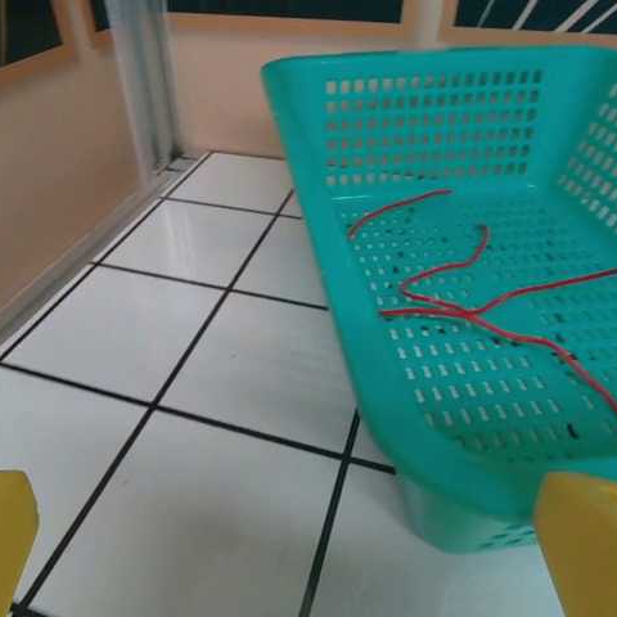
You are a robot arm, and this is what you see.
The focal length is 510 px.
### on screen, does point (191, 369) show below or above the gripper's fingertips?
Above.

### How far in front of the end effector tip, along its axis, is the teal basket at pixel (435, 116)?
34.6 cm.

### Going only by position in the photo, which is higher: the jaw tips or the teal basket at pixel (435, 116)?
The teal basket at pixel (435, 116).

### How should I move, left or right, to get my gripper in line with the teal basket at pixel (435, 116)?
Right.

